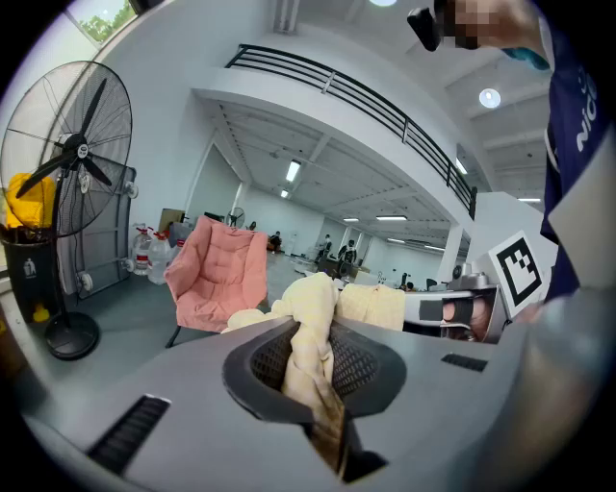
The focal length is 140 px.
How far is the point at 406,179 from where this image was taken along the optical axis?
2063 mm

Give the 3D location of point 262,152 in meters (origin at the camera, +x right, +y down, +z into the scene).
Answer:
(-1.207, -2.404, 3.371)

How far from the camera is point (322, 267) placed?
207.03 inches

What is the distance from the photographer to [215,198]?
3705 millimetres

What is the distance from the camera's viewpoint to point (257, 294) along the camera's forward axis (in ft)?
2.954

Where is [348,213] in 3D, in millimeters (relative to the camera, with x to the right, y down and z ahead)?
(1626, -1203, 5678)

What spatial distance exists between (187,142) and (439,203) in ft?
14.992

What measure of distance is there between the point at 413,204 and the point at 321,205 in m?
3.454

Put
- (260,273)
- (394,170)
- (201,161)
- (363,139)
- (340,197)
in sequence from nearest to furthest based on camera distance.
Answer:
(260,273), (363,139), (394,170), (201,161), (340,197)

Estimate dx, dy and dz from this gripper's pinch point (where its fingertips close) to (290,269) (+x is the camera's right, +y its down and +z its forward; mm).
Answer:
(-653, 868, 4988)

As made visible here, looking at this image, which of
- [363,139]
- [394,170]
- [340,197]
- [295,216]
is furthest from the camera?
[295,216]

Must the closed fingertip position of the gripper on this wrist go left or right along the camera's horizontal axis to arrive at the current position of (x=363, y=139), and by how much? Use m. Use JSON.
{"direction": "right", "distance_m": 0.745}

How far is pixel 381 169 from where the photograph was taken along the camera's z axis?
8.288ft

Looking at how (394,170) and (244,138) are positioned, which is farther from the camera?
(244,138)

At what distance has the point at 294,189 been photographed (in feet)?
17.135

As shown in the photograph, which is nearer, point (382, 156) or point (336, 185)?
point (382, 156)

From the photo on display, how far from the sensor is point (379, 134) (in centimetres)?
172.4

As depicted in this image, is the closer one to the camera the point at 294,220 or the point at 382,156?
the point at 382,156

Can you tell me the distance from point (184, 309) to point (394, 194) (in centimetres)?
394.0

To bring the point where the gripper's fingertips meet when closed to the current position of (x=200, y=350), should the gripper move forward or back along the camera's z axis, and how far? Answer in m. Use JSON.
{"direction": "back", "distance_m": 0.060}

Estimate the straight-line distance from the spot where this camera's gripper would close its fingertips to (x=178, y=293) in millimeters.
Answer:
971

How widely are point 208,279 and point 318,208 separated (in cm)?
528.8

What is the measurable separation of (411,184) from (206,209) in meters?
4.702

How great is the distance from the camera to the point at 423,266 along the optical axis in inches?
206.43

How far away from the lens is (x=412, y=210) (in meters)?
3.700

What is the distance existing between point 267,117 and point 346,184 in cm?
257.7

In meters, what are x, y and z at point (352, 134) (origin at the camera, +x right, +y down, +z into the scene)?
(0.594, -1.474, 1.643)
